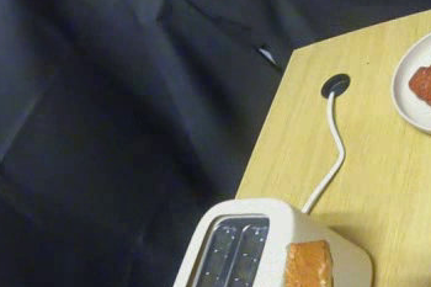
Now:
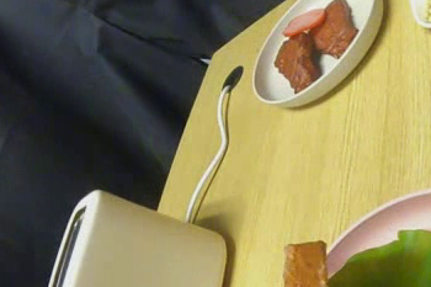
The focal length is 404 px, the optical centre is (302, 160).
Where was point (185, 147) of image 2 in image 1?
[268, 143]
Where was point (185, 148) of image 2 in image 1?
[269, 144]
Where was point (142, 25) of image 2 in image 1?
[211, 2]
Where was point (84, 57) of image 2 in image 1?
[139, 22]
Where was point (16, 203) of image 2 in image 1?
[40, 173]
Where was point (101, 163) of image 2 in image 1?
[139, 140]
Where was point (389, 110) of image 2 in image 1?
out of view
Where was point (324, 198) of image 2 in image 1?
out of view
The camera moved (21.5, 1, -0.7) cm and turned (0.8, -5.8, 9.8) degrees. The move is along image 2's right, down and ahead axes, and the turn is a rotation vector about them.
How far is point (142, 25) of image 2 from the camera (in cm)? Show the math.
Same point in image 1: (211, 2)
Lens distortion: too large to triangulate
Depth by eye: about 94.1 cm
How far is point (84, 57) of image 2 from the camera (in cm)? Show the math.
Same point in image 1: (139, 22)
Lens distortion: too large to triangulate
Depth by eye: about 92.7 cm
